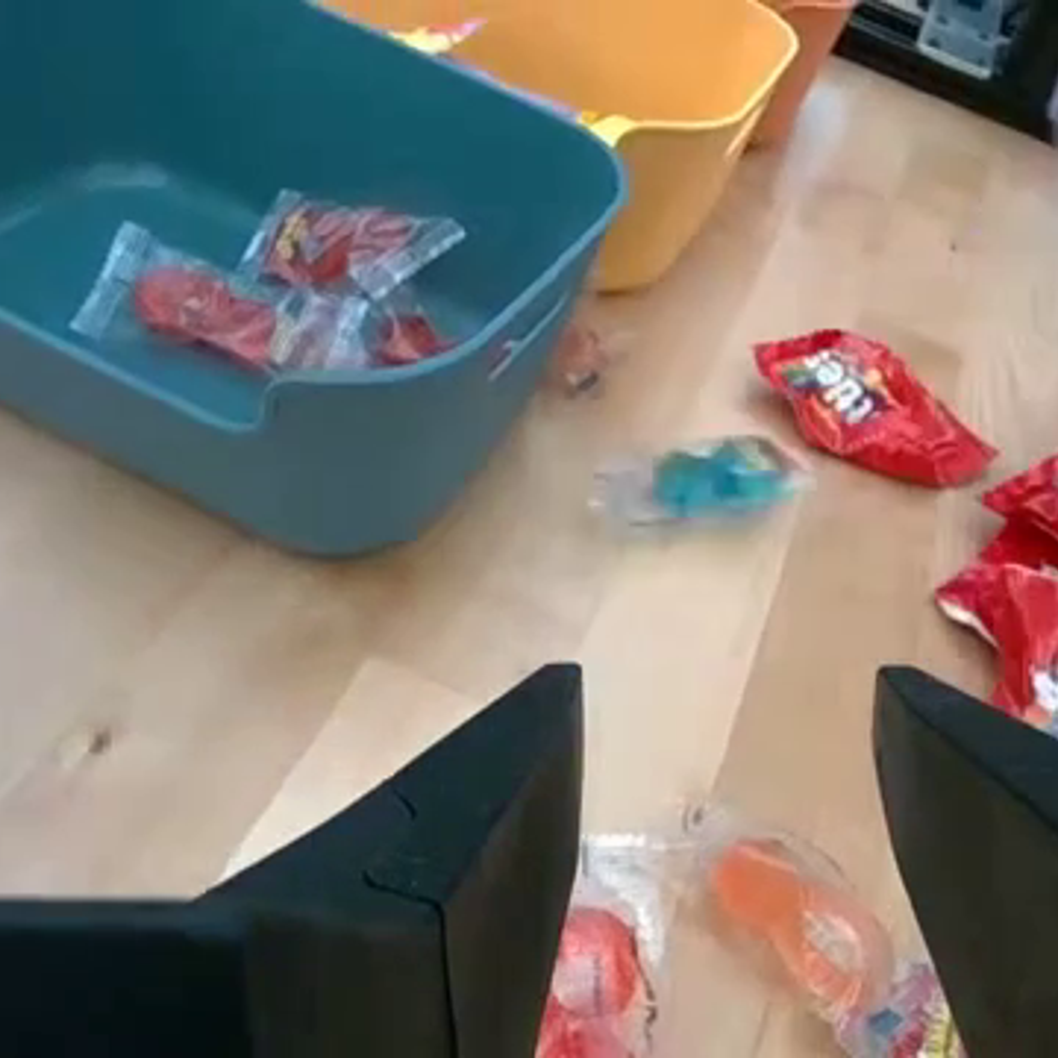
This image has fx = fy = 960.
Input: How long would the red packet @ (871, 415) be if I held it up to a ruler?
a: 8 cm
b: 2 cm
c: 4 cm
d: 16 cm
Output: a
Input: Tell me how far it is between the yellow bin @ (668, 63) and the red packet @ (871, 415).
a: 41 cm
b: 86 cm
c: 20 cm
Output: c
Input: Which is nearer to us in this shot, the red packet @ (871, 415) or the yellow bin @ (668, 63)?
a: the red packet
b: the yellow bin
Output: a
